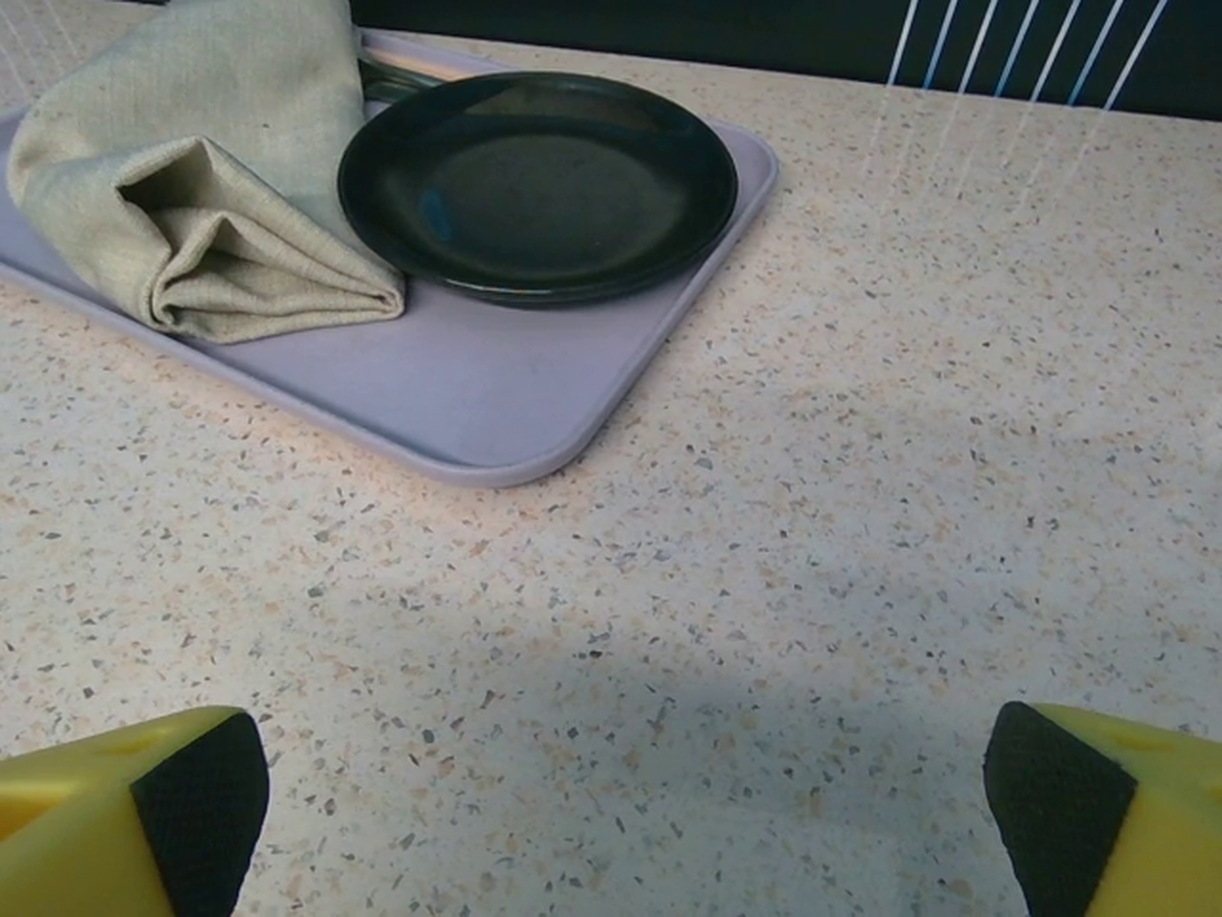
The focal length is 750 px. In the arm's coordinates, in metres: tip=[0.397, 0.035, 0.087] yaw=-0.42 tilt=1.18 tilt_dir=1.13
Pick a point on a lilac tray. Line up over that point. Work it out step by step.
Lilac tray: pixel (478, 392)
Spot straight below the gripper: (608, 886)
Error right in the image ≈ -0.041 m
Error up in the image ≈ 0.137 m
Image right, in the arm's axes = (cos(yaw), sin(yaw)) = (cos(-0.42), sin(-0.42)) = (0.913, -0.408)
Image up, in the arm's axes = (-sin(yaw), cos(yaw)) = (0.408, 0.913)
Move = error right * image right + error up * image up = -0.041 * (0.913, -0.408) + 0.137 * (0.408, 0.913) = (0.018, 0.142) m
Goal = tip + move = (0.397, 0.035) + (0.018, 0.142) = (0.415, 0.177) m
Distance to move = sqrt(0.018^2 + 0.142^2) = 0.143 m
Already lined up (within 0.02 m)? 0.143 >= 0.02, so no
